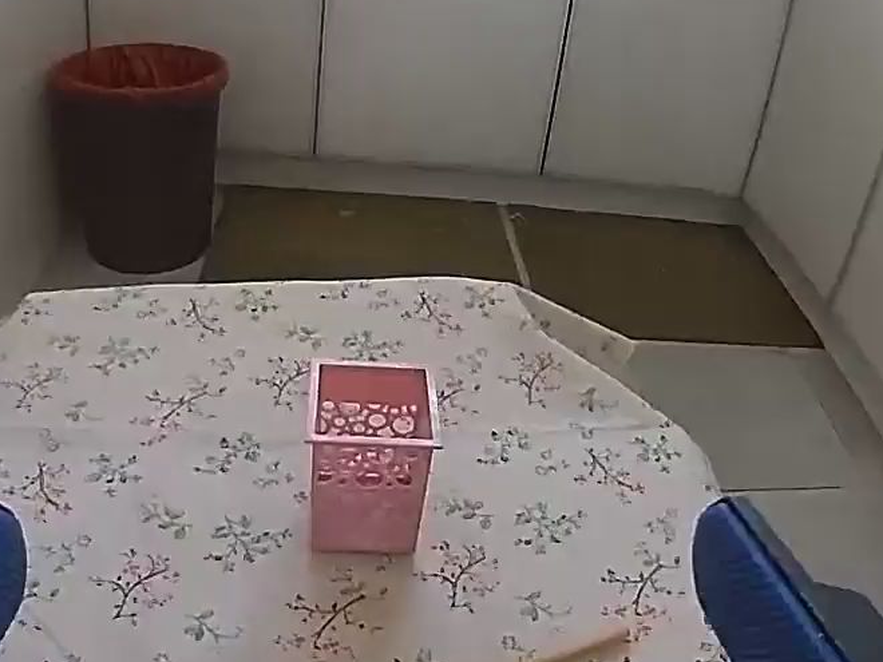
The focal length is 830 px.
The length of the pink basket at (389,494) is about 119mm.
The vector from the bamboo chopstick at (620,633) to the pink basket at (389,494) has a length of 168mm.
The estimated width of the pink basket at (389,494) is 67mm.
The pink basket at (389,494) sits 475mm from the camera.
